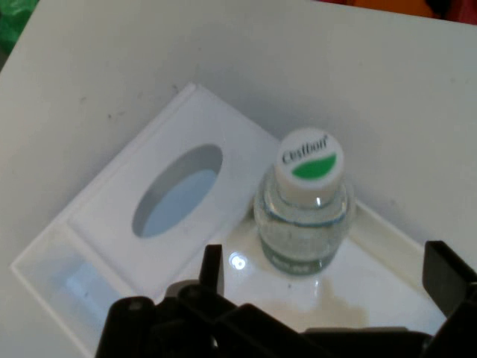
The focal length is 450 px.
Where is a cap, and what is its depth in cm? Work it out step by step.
Pixel: (310, 158)
Edges: (299, 203), (319, 130)
Size in pixels = √((319 - 299)² + (203 - 130)²) = 76 px
Actual size ≈ 3.7 cm
Depth = focal length · actual size / size in pixels = 450 · 3.7 / 76 = 21.9 cm
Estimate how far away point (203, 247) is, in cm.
32.0
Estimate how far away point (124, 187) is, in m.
0.35
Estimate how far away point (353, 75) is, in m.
0.45
